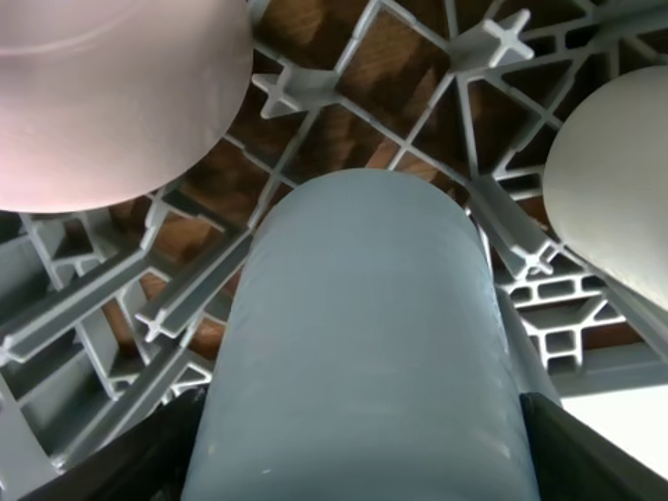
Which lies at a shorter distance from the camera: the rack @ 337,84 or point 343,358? Point 343,358.
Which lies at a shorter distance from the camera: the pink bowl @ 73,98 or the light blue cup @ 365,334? The light blue cup.
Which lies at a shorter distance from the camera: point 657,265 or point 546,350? Point 657,265.
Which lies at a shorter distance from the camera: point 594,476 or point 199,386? Point 594,476.
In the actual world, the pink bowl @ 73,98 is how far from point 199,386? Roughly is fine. 0.18 metres.
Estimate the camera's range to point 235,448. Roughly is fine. 0.07 metres.
